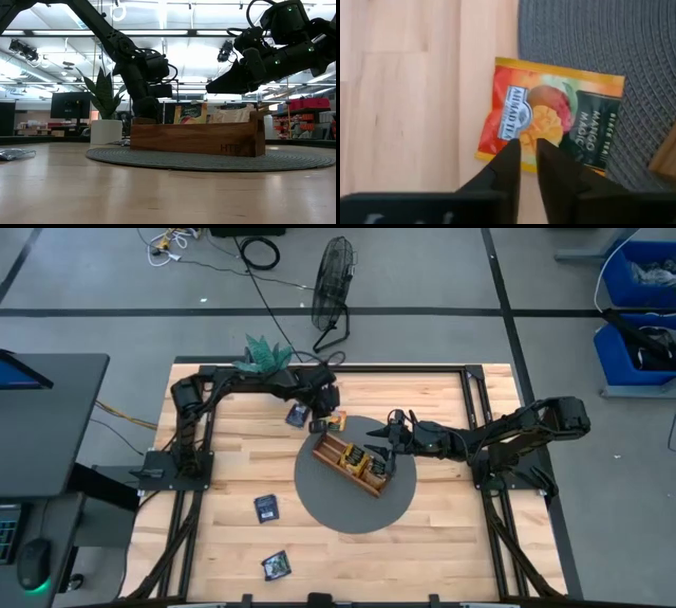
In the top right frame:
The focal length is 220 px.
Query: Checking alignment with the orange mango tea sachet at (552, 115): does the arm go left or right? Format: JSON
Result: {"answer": "right"}
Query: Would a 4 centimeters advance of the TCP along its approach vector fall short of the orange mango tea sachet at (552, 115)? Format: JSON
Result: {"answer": false}
